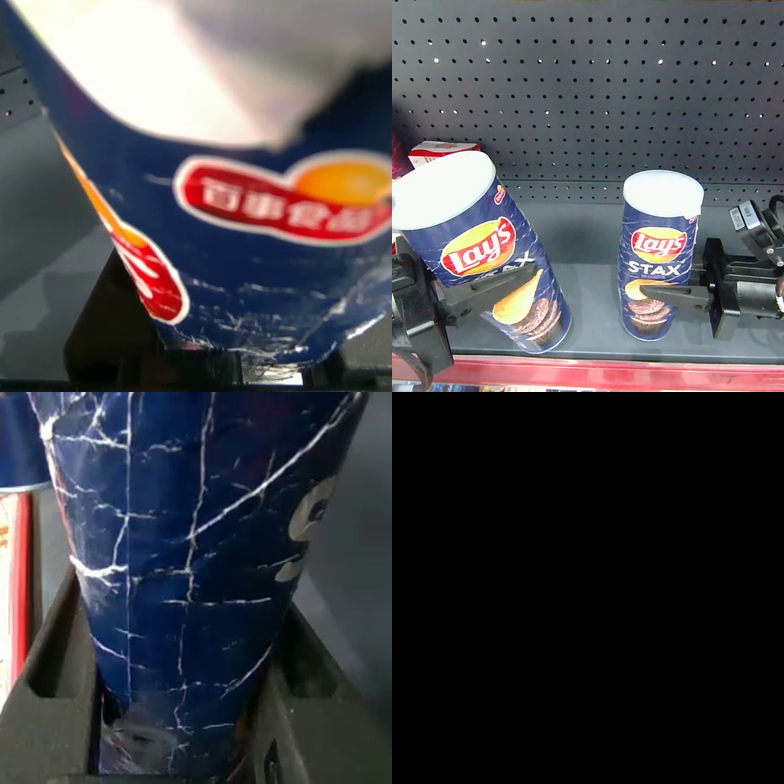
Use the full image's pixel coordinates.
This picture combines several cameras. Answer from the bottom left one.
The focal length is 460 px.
farther from viewpoint the surface at 20,714 vs the surface at 379,404 - the surface at 379,404
foreground pick, the surface at 391,437 vs the surface at 381,520 - the surface at 381,520
depth to the surface at 378,694 - 8.5 in
depth to the surface at 62,731 - 2.9 in
range to the surface at 36,523 - 10.8 in
